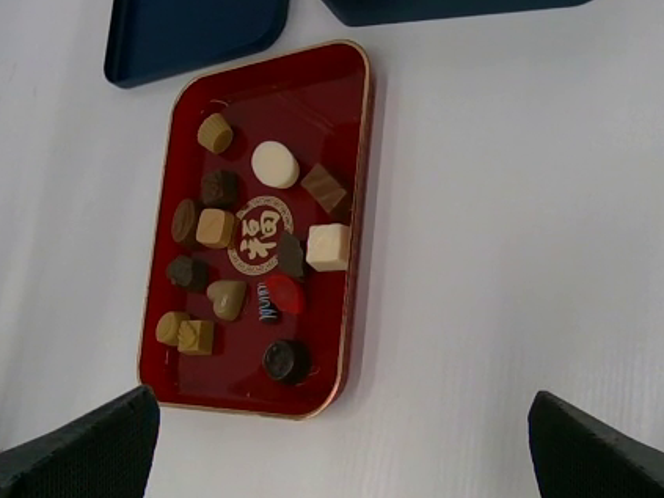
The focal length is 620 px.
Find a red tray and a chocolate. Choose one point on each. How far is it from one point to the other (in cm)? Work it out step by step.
Red tray: at (303, 99), depth: about 41.6 cm
Chocolate: at (187, 272), depth: about 42.3 cm
Gap in the image plane: about 14.2 cm
Depth gap = 42.3 - 41.6 = 0.7 cm
Distance = sqrt(gap in the image plane^2 + depth gap^2) = sqrt(14.2^2 + 0.7^2) = 14.2 cm
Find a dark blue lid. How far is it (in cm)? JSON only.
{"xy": [187, 13], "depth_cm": 49.3}
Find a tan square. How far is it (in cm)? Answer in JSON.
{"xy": [215, 228], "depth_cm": 42.2}
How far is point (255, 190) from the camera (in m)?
0.424
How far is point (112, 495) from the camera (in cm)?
12.2
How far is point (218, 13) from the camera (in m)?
0.473
